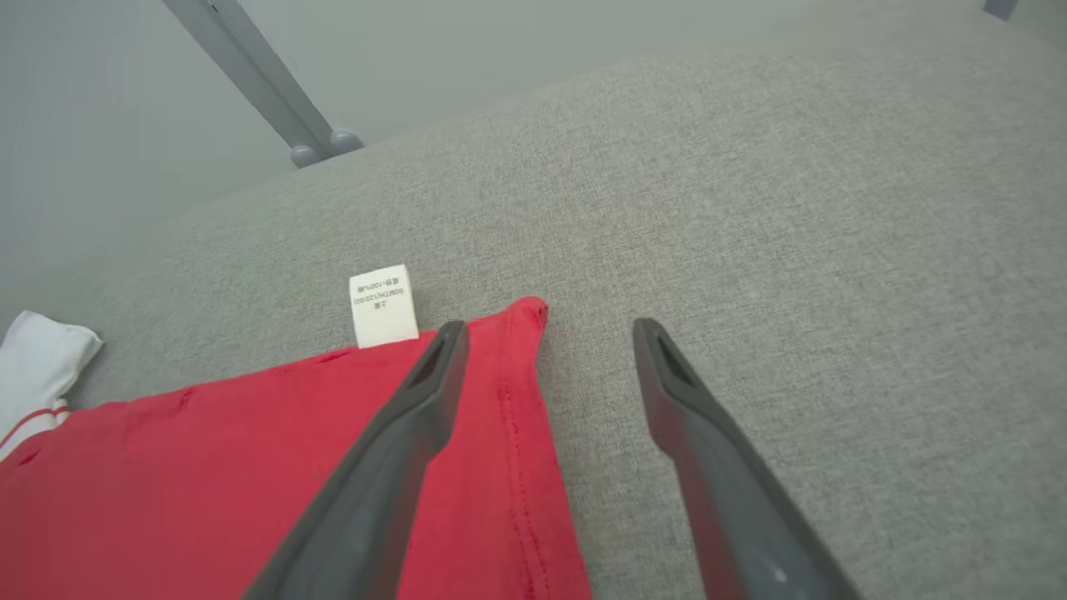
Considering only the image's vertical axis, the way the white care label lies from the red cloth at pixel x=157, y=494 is up.
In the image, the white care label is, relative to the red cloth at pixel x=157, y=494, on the right.
